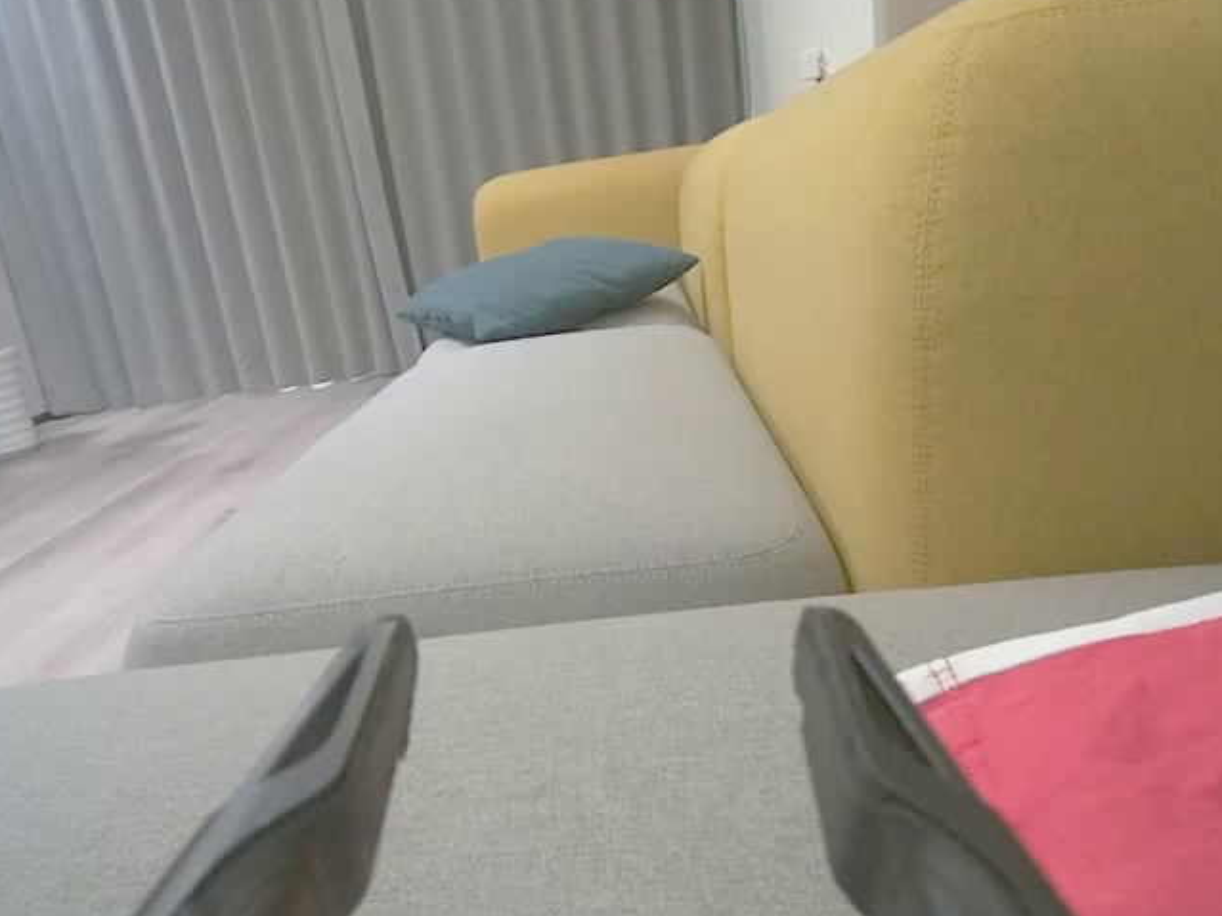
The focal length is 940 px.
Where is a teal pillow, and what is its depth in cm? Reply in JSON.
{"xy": [544, 287], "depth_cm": 176.3}
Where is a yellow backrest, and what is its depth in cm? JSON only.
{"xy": [1062, 278], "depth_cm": 53.5}
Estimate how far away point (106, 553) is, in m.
2.07
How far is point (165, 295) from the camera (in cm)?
385.8
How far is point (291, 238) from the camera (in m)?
3.77
